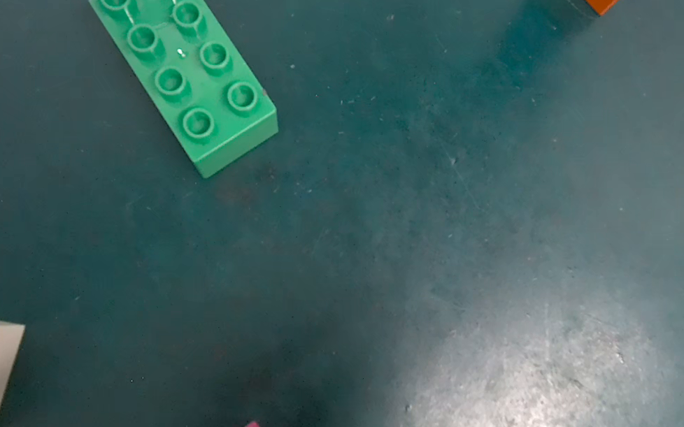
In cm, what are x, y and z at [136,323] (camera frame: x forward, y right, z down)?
(15.7, -6.6, 3.3)

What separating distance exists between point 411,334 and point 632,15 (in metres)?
0.16

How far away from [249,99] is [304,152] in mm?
27

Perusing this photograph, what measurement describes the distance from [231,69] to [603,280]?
0.15 metres

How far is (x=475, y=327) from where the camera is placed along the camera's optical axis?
0.540 feet

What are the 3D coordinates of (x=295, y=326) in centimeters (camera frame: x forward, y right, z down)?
(16.0, -1.5, 3.6)

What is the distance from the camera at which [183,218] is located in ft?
0.54

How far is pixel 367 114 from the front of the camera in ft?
0.58

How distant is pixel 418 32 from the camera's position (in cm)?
18.5

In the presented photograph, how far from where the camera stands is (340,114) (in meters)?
0.17

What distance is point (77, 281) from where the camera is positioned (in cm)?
15.8

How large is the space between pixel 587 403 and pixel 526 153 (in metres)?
0.09

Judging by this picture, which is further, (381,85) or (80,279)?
(381,85)

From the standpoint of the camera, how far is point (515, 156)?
0.18 m

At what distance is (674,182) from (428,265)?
0.365 ft

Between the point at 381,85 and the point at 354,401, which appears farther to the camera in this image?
the point at 381,85

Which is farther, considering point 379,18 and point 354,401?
point 379,18

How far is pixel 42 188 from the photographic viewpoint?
16.2 cm

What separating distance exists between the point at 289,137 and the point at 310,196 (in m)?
0.02

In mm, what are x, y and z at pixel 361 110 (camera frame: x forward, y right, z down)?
(176, 8, -36)

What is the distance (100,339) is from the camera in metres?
0.15
